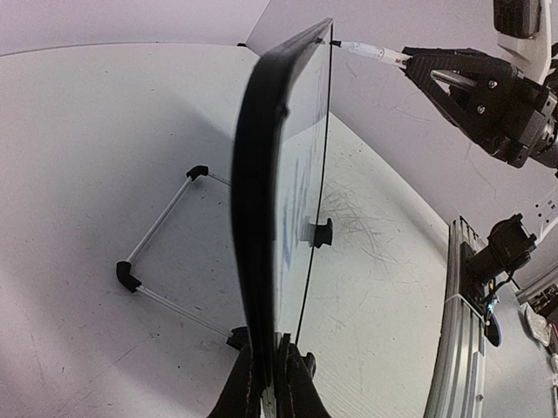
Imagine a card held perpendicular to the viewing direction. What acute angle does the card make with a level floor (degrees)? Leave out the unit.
53
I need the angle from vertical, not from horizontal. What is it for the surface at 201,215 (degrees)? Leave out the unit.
90
